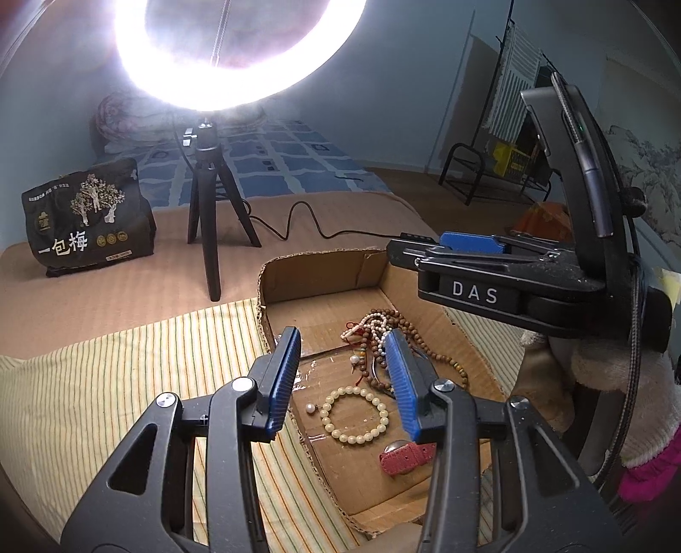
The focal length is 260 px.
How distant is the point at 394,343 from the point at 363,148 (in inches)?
71.27

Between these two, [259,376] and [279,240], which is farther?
[279,240]

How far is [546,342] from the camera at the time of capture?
97 mm

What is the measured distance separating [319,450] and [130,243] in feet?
1.158

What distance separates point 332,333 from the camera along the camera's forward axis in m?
0.275

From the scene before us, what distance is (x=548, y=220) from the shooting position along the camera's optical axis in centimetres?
115.5

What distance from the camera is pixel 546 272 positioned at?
7.4cm

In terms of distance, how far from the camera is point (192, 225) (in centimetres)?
33.8

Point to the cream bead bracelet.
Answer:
(355, 415)

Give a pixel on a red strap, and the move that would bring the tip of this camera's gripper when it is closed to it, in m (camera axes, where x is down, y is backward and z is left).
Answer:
[404, 457], offset (0.096, -0.013, -0.044)

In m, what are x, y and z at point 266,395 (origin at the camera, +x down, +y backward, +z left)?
(0.040, -0.074, 0.024)

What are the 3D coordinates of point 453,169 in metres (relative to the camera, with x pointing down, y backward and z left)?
(-0.856, -2.024, -0.973)

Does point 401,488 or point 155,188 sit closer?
point 401,488

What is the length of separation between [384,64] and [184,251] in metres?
1.676

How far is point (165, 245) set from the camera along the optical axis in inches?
13.50

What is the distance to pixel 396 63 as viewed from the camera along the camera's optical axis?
4.273 ft

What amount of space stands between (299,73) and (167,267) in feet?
0.977

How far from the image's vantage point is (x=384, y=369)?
0.255 meters

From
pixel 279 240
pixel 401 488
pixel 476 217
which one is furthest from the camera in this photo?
pixel 476 217
